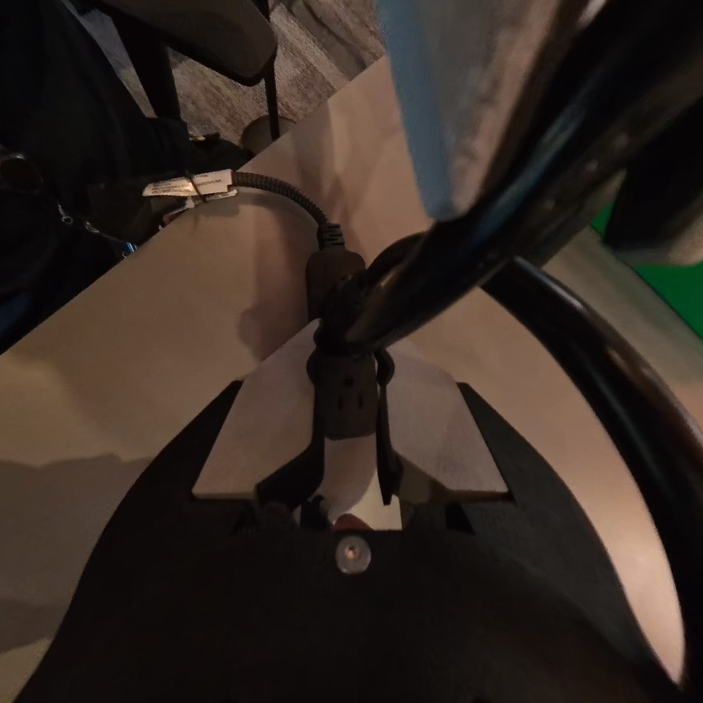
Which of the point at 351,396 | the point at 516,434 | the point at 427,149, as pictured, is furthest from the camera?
the point at 351,396

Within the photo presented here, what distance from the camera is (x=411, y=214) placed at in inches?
8.98

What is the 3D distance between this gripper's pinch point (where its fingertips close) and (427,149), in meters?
0.120

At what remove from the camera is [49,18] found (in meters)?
0.223

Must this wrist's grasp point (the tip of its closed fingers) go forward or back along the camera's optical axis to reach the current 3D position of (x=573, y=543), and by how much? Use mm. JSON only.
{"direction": "back", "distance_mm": 98}

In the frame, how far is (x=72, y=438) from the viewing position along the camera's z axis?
0.590 feet

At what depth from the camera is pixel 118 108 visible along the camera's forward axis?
286 mm

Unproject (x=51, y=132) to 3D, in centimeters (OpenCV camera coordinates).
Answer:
(-23.0, -16.7, 22.6)

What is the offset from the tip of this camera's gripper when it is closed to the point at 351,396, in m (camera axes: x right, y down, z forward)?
(0.000, 0.040, 0.016)

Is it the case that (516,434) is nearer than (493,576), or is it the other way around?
(493,576)

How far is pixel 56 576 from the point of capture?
0.171 metres

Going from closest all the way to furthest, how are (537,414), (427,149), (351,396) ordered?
(427,149), (351,396), (537,414)

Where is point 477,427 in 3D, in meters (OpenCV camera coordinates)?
(0.034, 0.020, 0.079)

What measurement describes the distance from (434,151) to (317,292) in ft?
0.505

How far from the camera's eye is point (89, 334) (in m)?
0.187

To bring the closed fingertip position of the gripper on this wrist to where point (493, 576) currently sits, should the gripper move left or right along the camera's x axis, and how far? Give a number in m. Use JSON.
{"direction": "right", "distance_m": 0.023}

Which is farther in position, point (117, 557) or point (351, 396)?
point (351, 396)

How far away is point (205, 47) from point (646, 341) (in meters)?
0.486

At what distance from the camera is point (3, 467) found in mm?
173

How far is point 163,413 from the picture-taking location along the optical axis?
0.620ft

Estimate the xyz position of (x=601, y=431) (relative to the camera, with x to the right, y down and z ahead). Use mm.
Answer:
(197, 63, 233)

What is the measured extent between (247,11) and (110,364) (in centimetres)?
36.9

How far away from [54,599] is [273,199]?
0.282 metres

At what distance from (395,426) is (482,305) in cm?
18.4

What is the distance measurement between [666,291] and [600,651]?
0.320 m

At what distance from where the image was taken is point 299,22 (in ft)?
3.499

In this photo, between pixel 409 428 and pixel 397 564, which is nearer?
pixel 397 564
